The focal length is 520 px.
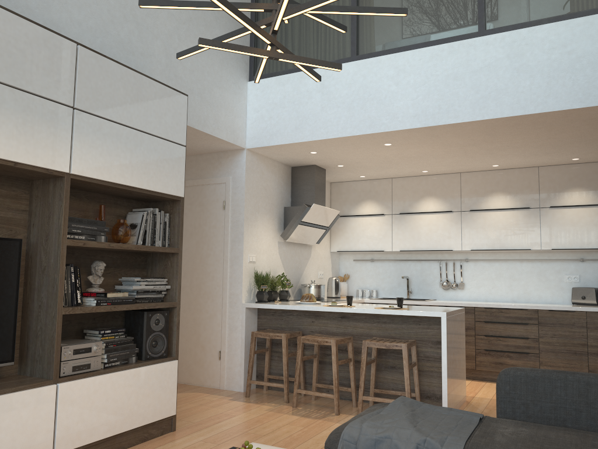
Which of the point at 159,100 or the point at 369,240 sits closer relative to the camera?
the point at 159,100

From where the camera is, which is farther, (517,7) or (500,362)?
(500,362)

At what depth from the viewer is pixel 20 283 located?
120 inches

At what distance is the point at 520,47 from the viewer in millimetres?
4104

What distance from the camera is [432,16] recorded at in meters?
4.52

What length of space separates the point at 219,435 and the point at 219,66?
3.24 meters

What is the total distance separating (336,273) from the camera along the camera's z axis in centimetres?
714

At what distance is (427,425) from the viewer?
2.41 m

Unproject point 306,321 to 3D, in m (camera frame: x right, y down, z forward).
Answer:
(0.08, 0.93, 5.00)

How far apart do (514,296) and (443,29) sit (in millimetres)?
3322

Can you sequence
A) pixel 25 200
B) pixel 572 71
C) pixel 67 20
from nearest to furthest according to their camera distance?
1. pixel 25 200
2. pixel 67 20
3. pixel 572 71

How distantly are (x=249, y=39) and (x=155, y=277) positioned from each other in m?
2.89

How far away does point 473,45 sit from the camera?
4275mm

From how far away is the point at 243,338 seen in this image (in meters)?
5.05

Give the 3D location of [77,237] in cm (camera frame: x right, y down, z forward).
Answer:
(-133, 8, 311)

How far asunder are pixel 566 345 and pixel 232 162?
3.93m

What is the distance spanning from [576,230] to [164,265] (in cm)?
440

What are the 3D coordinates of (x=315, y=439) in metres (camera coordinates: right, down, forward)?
(0.11, 1.49, 3.59)

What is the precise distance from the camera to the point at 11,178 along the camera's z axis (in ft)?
9.94

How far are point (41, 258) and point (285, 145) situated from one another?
267 cm

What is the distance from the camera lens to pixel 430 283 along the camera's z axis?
664 cm

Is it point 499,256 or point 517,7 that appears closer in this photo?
point 517,7

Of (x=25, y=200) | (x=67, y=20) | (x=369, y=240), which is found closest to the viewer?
(x=25, y=200)
